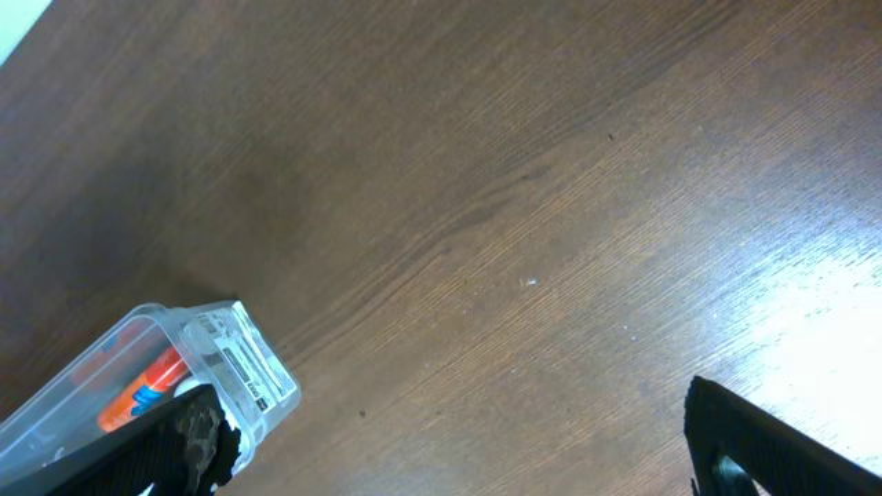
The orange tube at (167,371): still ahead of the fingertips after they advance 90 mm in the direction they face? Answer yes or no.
yes
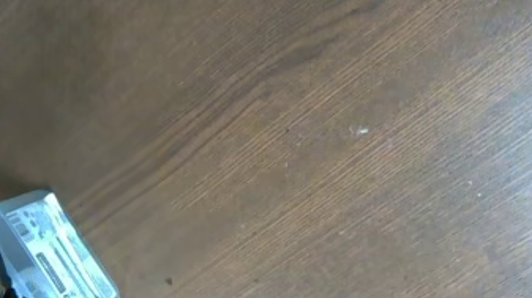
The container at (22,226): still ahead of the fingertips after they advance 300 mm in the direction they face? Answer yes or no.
no
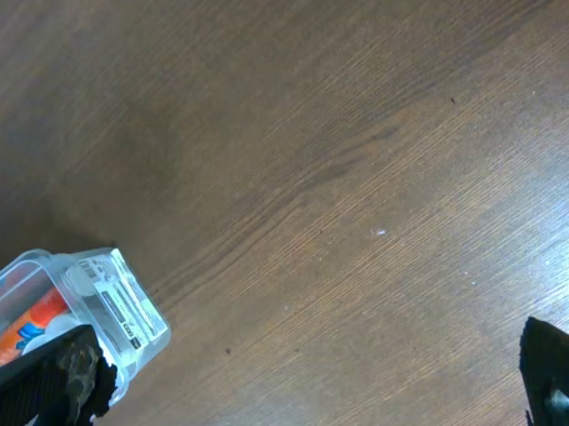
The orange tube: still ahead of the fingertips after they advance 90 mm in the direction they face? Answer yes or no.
yes
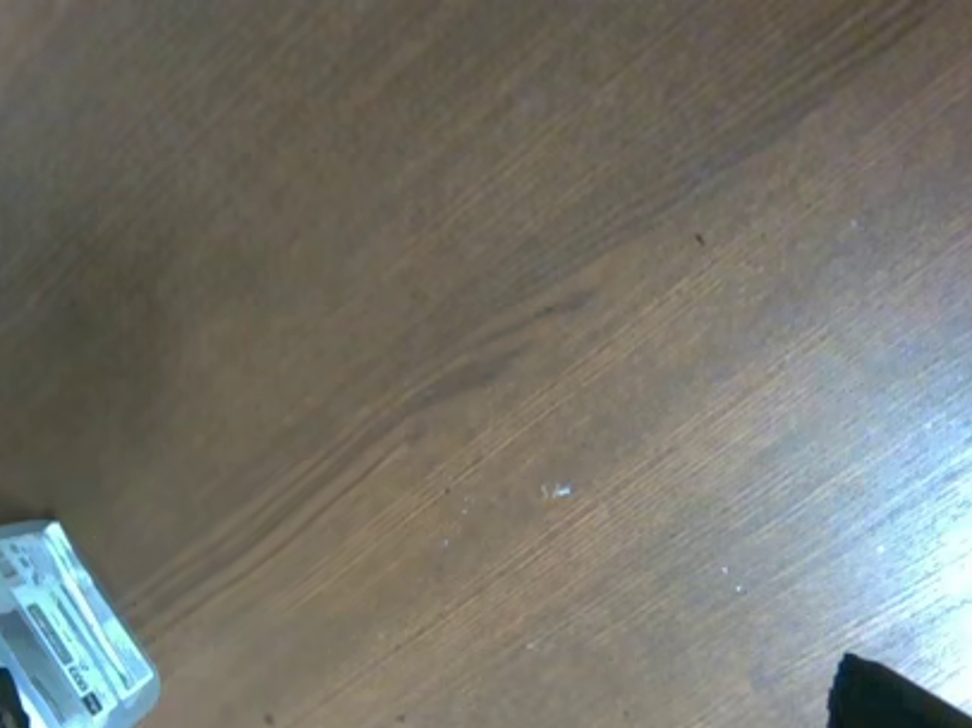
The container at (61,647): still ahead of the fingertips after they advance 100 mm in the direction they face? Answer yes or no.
yes
